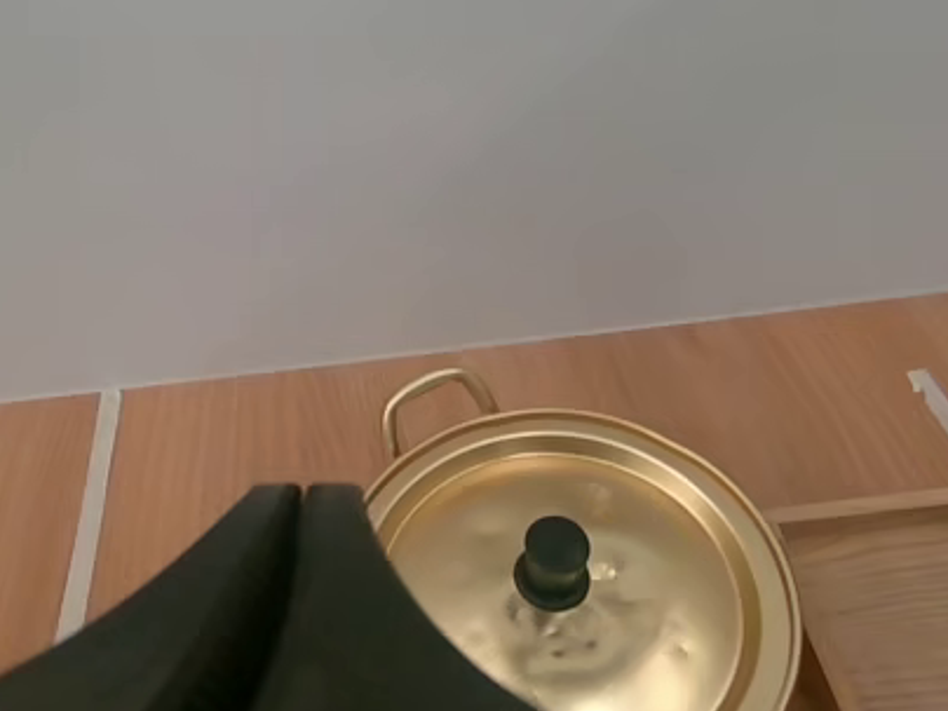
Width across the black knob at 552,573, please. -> 2.5 centimeters
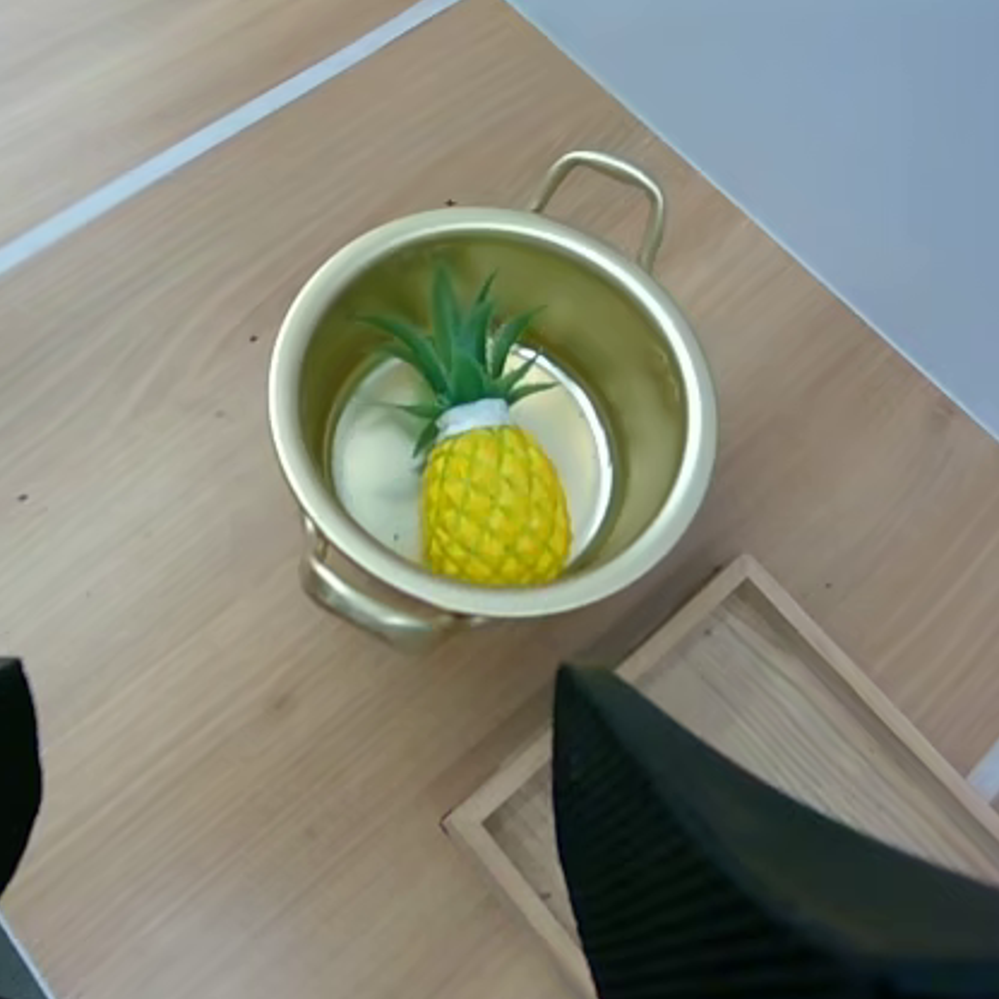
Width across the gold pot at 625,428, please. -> 16.7 centimeters
